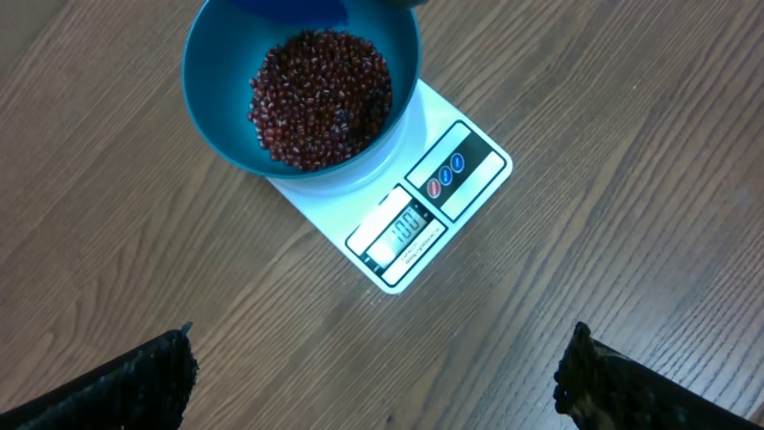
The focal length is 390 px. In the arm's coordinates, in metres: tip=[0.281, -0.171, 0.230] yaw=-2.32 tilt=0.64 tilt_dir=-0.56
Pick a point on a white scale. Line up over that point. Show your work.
White scale: at (390, 204)
Spot straight below the gripper: (419, 304)
Error right in the image ≈ -0.023 m
Error up in the image ≈ 0.081 m
Image right, in the arm's axes = (cos(yaw), sin(yaw)) = (cos(-2.32), sin(-2.32)) = (-0.681, -0.732)
Image up, in the arm's axes = (-sin(yaw), cos(yaw)) = (0.732, -0.681)
Move = error right * image right + error up * image up = -0.023 * (-0.681, -0.732) + 0.081 * (0.732, -0.681) = (0.075, -0.038) m
New position = tip + move = (0.281, -0.171) + (0.075, -0.038) = (0.356, -0.209) m
Distance to move = sqrt(0.075^2 + (-0.038)^2) = 0.084 m
Lined up already (within 0.02 m)? 0.084 >= 0.02, so no
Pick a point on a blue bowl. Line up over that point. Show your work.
Blue bowl: at (232, 36)
Spot straight below the gripper: (419, 304)
Error right in the image ≈ -0.142 m
Error up in the image ≈ 0.204 m
Image right, in the arm's axes = (cos(yaw), sin(yaw)) = (cos(-2.32), sin(-2.32)) = (-0.681, -0.732)
Image up, in the arm's axes = (-sin(yaw), cos(yaw)) = (0.732, -0.681)
Move = error right * image right + error up * image up = -0.142 * (-0.681, -0.732) + 0.204 * (0.732, -0.681) = (0.246, -0.035) m
New position = tip + move = (0.281, -0.171) + (0.246, -0.035) = (0.527, -0.206) m
Distance to move = sqrt(0.246^2 + (-0.035)^2) = 0.248 m
Lined up already (within 0.02 m)? 0.248 >= 0.02, so no
